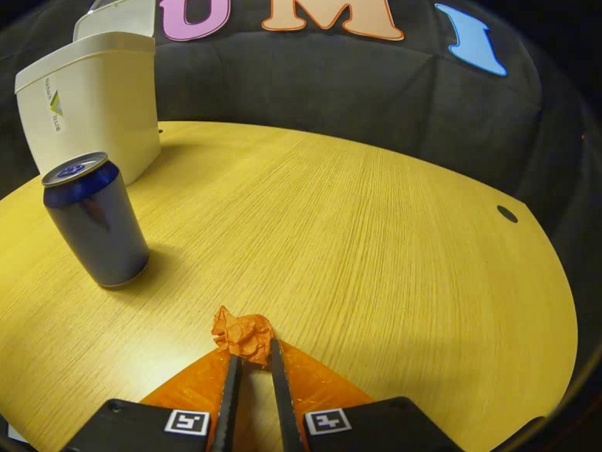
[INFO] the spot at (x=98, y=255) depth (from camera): 143 millimetres
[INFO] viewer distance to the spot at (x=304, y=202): 309 millimetres
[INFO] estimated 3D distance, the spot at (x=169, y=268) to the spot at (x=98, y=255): 68 millimetres
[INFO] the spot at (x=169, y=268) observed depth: 198 millimetres
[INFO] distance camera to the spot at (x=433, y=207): 353 millimetres
